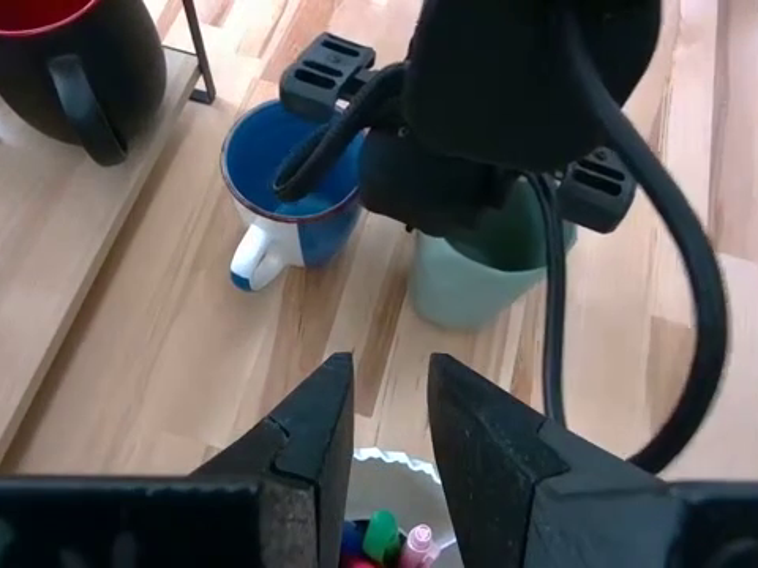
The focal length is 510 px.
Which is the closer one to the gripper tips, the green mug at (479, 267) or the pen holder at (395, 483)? the pen holder
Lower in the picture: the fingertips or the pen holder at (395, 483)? the pen holder at (395, 483)
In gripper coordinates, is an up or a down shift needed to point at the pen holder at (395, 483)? down
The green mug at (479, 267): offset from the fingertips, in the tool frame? right: 0.058 m, down: 0.028 m, forward: 0.165 m
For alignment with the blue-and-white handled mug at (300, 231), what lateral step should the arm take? left: 0.040 m
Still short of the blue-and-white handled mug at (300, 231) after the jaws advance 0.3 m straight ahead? no
